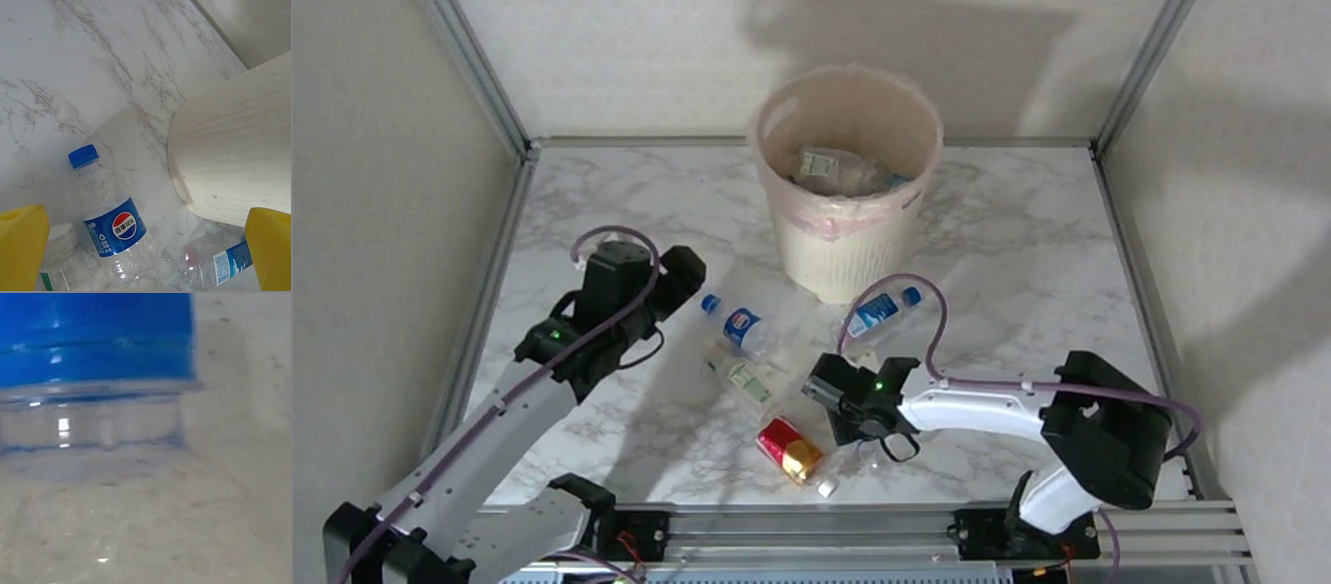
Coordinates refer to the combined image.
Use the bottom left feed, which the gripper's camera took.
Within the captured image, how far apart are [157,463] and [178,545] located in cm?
1.6

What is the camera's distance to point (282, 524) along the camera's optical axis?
0.339 feet

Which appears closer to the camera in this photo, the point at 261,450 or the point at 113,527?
the point at 113,527

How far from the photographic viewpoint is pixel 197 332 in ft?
0.32

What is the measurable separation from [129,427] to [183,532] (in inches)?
0.87

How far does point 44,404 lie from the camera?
8.2 centimetres

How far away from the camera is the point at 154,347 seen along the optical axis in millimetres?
80

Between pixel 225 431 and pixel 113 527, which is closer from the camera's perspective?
pixel 113 527

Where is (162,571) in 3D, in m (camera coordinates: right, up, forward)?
(0.002, -0.018, 0.067)

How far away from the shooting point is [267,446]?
0.333 ft

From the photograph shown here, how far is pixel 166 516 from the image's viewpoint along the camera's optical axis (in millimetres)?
73

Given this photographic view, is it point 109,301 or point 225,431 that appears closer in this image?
point 109,301

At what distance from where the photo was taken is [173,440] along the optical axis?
96mm

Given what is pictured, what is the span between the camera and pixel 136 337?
7.8 centimetres

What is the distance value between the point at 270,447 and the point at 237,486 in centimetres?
1.0

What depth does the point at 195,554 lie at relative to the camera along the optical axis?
0.234ft

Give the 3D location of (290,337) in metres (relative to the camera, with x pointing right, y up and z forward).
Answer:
(0.028, 0.020, 0.100)

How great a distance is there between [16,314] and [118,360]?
0.02 m

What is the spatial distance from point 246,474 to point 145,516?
3.7 cm

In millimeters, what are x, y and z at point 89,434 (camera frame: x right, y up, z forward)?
(-9, 1, 82)
